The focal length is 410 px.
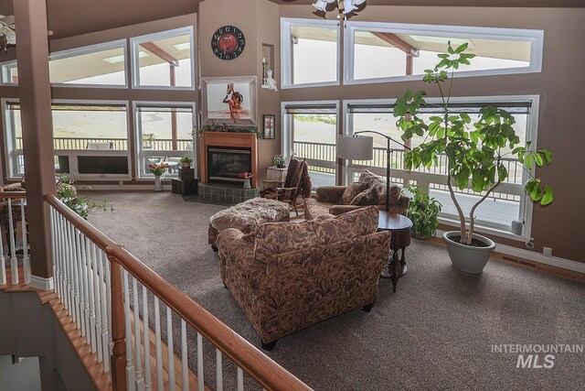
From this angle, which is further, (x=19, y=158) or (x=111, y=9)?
(x=19, y=158)

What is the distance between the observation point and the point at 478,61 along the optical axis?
212 inches

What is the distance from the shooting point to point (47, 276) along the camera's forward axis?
3.50 m

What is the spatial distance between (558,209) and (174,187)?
7086 millimetres

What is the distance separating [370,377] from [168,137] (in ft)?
25.7

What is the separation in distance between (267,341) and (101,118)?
807 cm

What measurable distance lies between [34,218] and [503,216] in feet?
17.4

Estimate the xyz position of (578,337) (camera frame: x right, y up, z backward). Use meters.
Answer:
(2.26, -1.12, -3.21)

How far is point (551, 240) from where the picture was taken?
4.79 m

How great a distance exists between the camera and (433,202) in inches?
224

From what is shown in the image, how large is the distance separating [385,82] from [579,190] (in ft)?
9.97

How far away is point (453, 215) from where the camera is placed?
5809 mm

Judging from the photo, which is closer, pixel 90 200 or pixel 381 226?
pixel 381 226

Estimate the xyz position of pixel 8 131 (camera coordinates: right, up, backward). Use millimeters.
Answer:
(-6401, 1443, -9172)

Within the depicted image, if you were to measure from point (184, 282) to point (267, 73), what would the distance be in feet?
16.1

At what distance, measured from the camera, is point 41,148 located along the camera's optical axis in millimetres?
3326

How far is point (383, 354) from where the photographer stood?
2.93 m

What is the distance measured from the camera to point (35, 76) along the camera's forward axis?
3.23 m

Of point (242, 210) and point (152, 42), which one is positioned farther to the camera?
point (152, 42)

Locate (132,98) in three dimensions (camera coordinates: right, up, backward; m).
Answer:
(-3.57, 2.16, -9.06)

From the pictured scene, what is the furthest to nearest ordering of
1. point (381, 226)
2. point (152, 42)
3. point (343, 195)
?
point (152, 42) > point (343, 195) > point (381, 226)

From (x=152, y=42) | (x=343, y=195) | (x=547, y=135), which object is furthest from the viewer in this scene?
(x=152, y=42)

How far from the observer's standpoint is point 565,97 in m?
4.54
